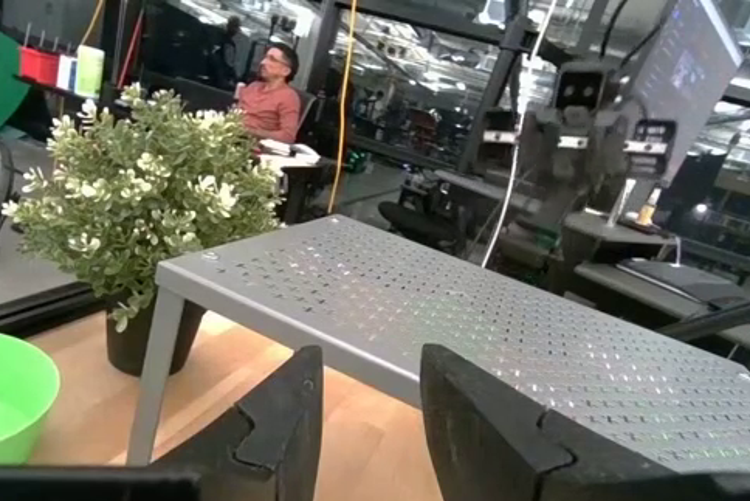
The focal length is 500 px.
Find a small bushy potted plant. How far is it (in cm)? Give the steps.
Position in the image: (155, 193)
Endpoints: (71, 274), (220, 113)
Span in pixels = √((220 − 71)² + (274 − 113)²) = 219 px
Actual span ≈ 14.7 cm
Depth = focal length × actual span ÷ span in pixels = 500 × 14.7 ÷ 219 = 33.6 cm
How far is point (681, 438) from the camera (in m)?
0.216
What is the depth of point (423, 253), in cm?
37.8
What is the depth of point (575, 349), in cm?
27.8
